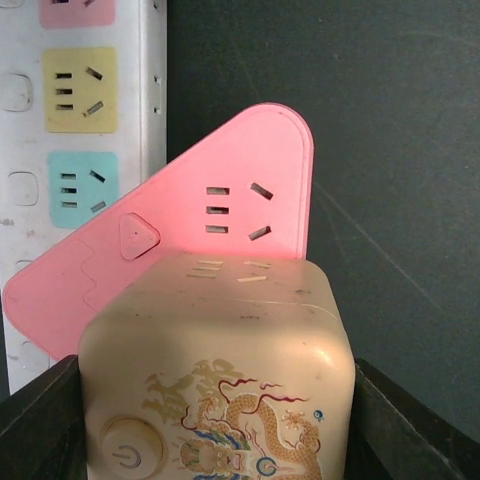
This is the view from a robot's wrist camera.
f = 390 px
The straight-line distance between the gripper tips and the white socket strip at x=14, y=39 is 0.160 metres.
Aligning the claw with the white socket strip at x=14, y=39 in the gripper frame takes 0.085 metres to the left and 0.078 metres up.
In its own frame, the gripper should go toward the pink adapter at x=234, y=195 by 0.006 metres to the right and 0.031 metres up.
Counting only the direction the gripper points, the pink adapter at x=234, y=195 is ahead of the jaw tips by 0.048 metres.
